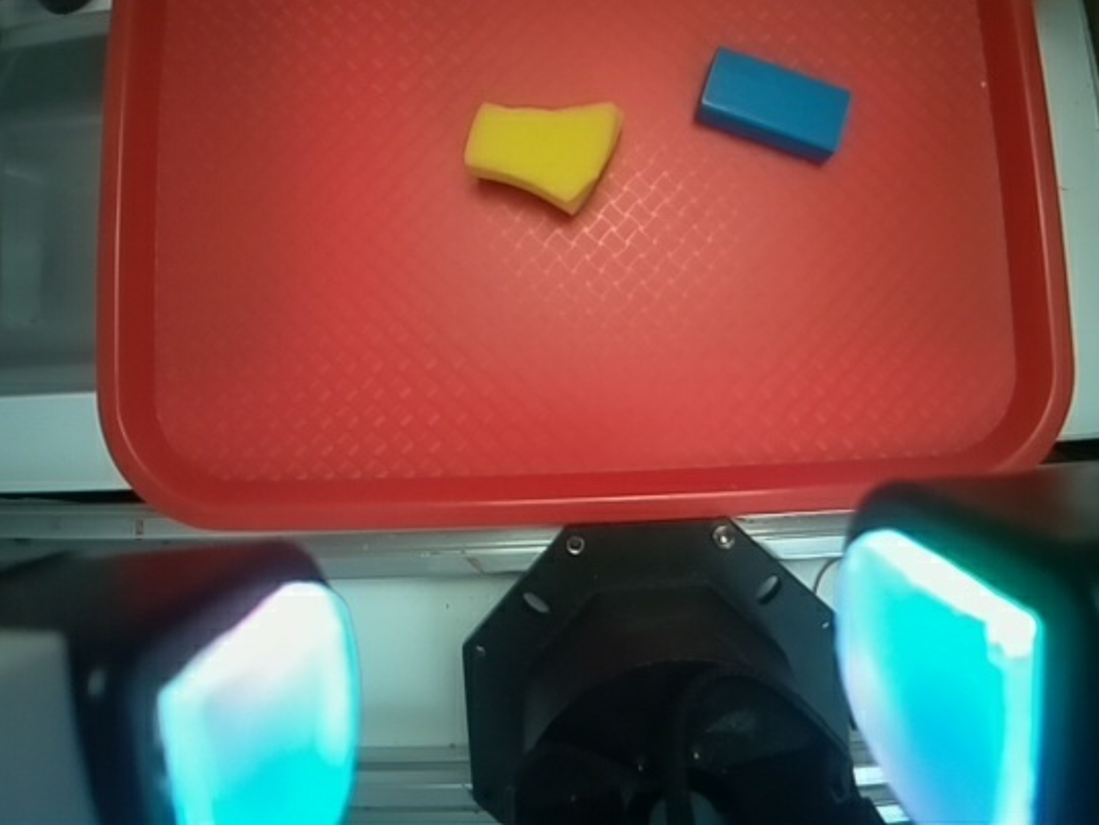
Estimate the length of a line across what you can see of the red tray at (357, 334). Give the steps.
Physical size ≈ 42.6 cm
Opposite edges: (105, 185), (1054, 185)
Size in the image = 1054 − 105 = 949 px
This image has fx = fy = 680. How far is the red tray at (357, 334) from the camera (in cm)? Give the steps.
Distance = focal length × physical size ÷ size in the image = 680 × 42.6 ÷ 949 = 30.5 cm
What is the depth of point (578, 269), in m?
0.301
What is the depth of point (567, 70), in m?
0.307
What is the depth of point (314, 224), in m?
0.300
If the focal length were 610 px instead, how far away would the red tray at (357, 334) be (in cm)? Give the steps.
Distance = focal length × physical size ÷ size in the image = 610 × 42.6 ÷ 949 = 27.4 cm
